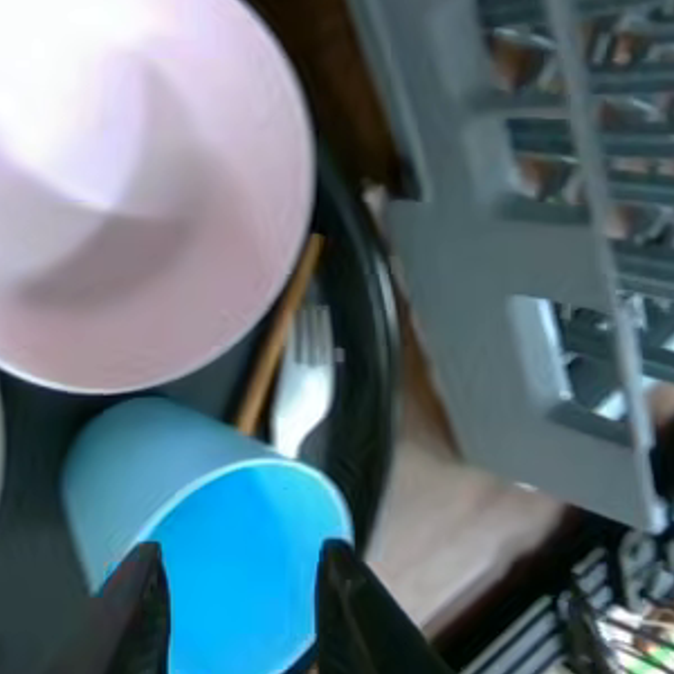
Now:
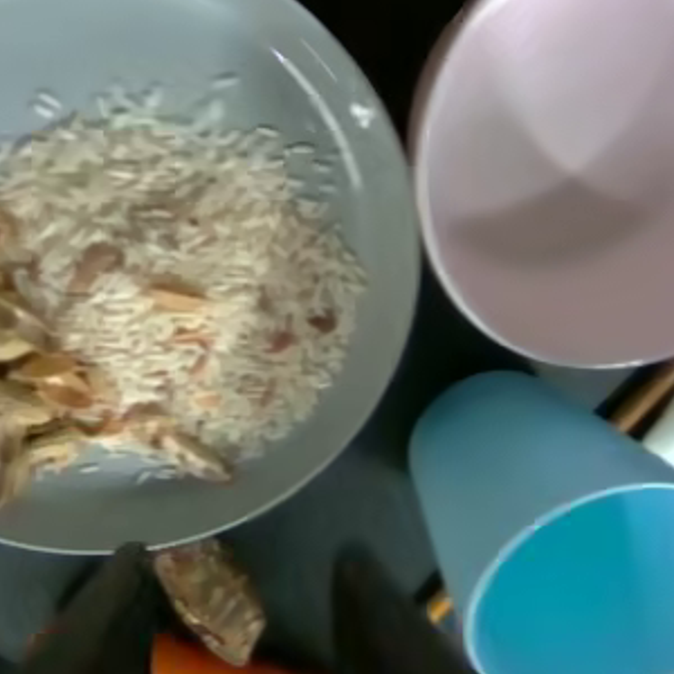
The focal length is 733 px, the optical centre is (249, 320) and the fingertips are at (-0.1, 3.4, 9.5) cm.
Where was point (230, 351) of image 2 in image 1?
out of view
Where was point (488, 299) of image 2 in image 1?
[57, 353]
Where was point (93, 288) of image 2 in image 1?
out of view
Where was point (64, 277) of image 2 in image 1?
out of view
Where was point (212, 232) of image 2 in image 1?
out of view
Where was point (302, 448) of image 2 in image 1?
out of view
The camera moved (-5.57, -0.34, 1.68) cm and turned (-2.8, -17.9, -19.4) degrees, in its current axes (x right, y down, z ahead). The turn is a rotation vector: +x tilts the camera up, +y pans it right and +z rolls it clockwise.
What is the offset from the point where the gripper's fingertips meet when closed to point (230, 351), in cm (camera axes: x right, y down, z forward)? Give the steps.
Same point in image 1: out of view, so can't triangulate
Depth: about 22.4 cm
Right of the camera = (x - centre x) * depth / focal length = (230 - 249) * 22.4 / 733 = -0.6 cm
Down from the camera = (y - centre y) * depth / focal length = (351 - 320) * 22.4 / 733 = 0.9 cm
Offset = (right, down, depth) - fingertips = (-0.6, 0.9, 22.4) - (-0.1, 3.4, 9.5) = (-0.5, -2.5, 12.9) cm
Between the fingers? no
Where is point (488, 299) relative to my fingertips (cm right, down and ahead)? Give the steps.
Same point in image 1: (57, 353)
Lens distortion: small
Without the rotation = (57, 353) rotated by (2.8, 17.9, 19.4) degrees = (292, 291)
Disparity in x = 292 - 488 = -196 px
Pixels from centre = 292 - 249 = 43 px
Depth = (focal length * move right - pixels from centre * move ahead) / disparity = (733 * (-5.57) - 43 * 1.68) / (-196) = (-4082.81 - 72.24) / (-196) = -4155.05 / (-196) = 21.2 cm
Right of the camera = (x - centre x) * depth / focal length = (488 - 249) * 21.2 / 733 = 6.9 cm
Down from the camera = (y - centre y) * depth / focal length = (299 - 320) * 21.2 / 733 = -0.6 cm
Offset = (right, down, depth) - fingertips = (6.9, -0.6, 21.2) - (-0.1, 3.4, 9.5) = (7.0, -4.0, 11.7) cm
Between the fingers? no
